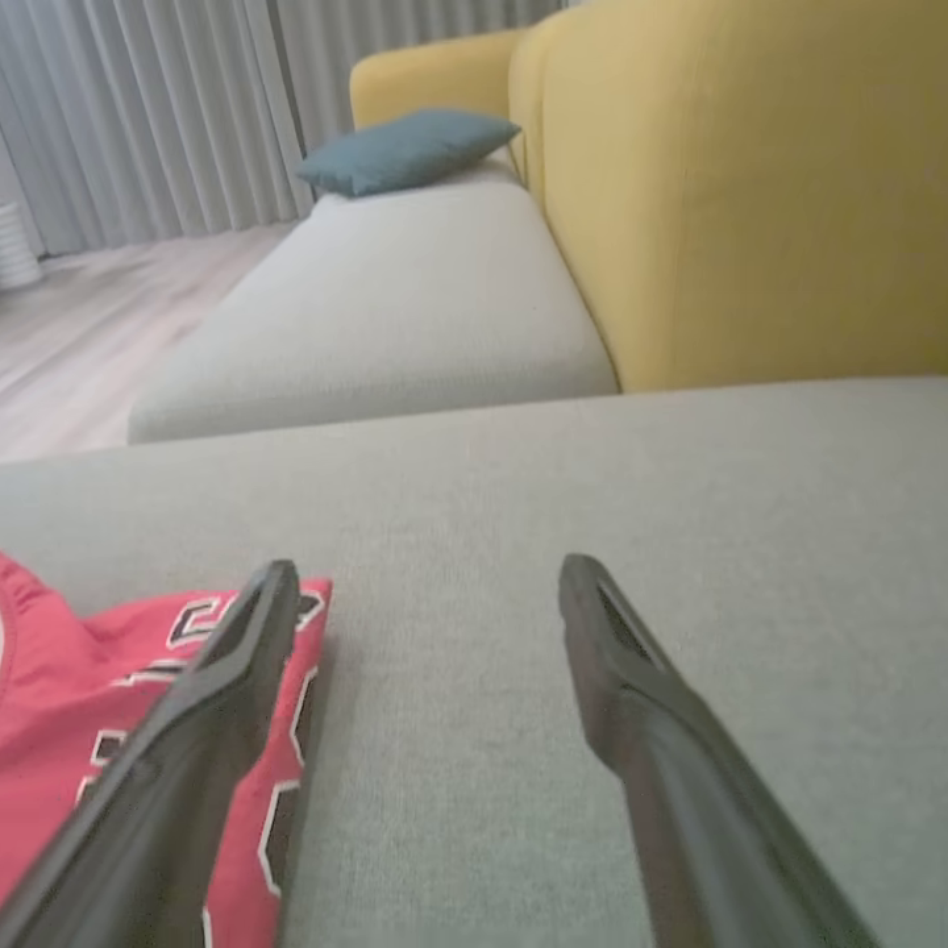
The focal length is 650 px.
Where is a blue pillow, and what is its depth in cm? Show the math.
Pixel: (403, 153)
Edges: (313, 184), (505, 120)
Size in the image = √((505 − 313)² + (184 − 120)²) = 202 px
Actual size ≈ 52.3 cm
Distance = focal length × actual size / size in the image = 650 × 52.3 / 202 = 168.3 cm
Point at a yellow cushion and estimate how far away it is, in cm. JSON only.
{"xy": [795, 142], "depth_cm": 47.5}
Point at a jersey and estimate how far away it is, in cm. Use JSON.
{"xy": [12, 695], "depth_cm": 25.9}
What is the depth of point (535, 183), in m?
1.577
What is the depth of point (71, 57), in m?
3.205
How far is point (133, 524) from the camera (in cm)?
42.2
